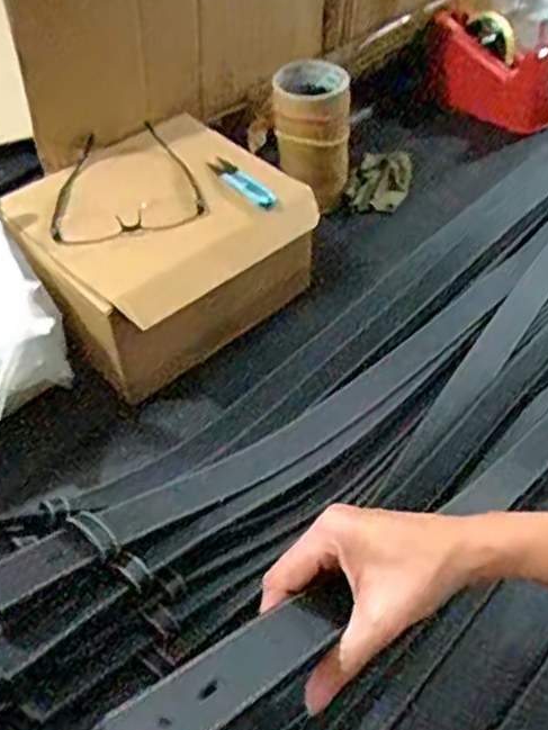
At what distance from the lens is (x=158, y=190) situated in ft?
2.199

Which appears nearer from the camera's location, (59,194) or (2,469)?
(2,469)

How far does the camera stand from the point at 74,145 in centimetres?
69.8

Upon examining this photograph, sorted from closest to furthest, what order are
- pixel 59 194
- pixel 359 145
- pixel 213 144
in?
pixel 59 194 → pixel 213 144 → pixel 359 145

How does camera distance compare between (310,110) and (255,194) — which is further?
(310,110)

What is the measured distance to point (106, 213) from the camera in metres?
0.638

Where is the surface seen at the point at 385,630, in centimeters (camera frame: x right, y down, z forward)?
(5.6, 13.5, 36.8)

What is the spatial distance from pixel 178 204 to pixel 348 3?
1.357ft

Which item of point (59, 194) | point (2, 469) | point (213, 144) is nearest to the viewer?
point (2, 469)

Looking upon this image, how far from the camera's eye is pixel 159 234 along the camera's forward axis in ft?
2.110

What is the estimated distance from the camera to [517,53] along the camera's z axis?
3.078 feet

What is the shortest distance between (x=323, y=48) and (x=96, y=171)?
371 millimetres

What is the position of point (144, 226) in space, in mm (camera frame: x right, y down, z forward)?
(-113, -121, 643)

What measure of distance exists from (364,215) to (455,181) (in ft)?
1.072

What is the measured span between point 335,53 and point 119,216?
16.95 inches

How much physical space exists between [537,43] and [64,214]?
650 millimetres

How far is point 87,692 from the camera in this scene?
1.364 feet

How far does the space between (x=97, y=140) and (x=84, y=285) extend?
18.4cm

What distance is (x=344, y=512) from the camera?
40.4 centimetres

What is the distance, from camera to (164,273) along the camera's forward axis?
0.631 m

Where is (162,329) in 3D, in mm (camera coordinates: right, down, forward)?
(-94, -30, 621)

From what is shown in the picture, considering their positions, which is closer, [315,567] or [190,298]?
[315,567]

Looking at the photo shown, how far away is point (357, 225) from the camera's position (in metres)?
0.861
